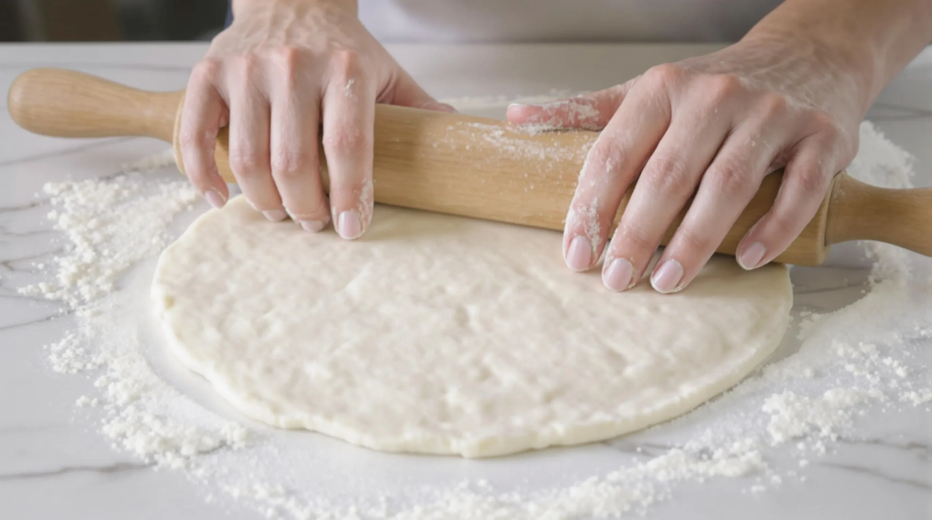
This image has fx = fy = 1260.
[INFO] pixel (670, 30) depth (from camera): 31.0 inches
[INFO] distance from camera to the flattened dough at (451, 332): 20.7 inches
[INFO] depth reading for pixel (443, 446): 18.9 inches
